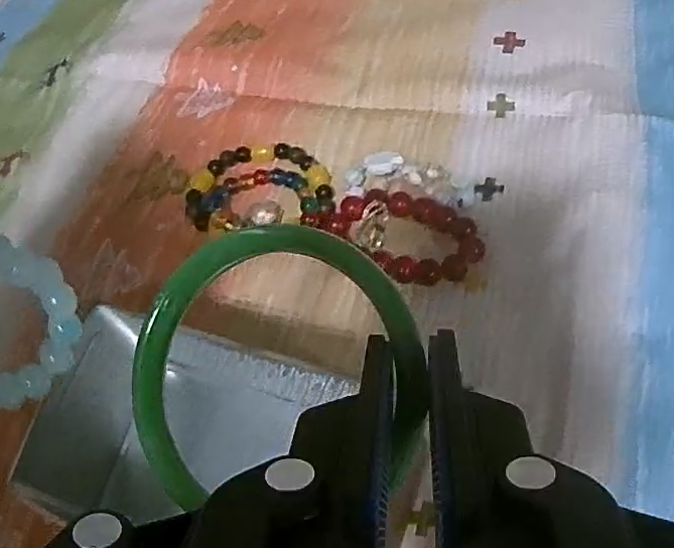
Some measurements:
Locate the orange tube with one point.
not in this picture
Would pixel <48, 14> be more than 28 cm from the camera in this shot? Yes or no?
yes
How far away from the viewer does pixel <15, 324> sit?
31.7 cm
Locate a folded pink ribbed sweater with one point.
no folded pink ribbed sweater in this image
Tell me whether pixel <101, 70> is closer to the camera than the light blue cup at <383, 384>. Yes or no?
not found
